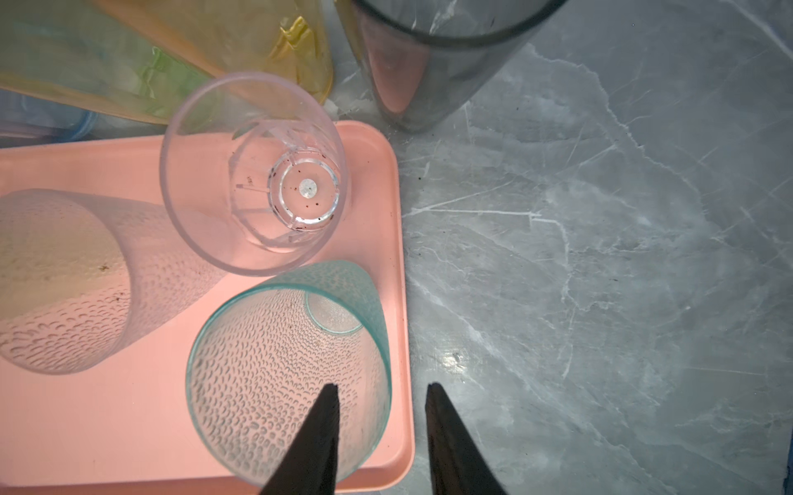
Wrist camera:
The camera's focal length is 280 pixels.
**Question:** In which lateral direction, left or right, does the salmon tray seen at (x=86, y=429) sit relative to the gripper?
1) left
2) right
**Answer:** 1) left

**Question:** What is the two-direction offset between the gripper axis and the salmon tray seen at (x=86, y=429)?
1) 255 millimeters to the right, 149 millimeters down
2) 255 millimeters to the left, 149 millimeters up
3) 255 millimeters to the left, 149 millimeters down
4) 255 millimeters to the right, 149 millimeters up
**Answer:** 3) 255 millimeters to the left, 149 millimeters down

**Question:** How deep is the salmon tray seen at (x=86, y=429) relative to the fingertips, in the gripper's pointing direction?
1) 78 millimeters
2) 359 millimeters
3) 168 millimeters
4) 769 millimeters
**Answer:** 1) 78 millimeters

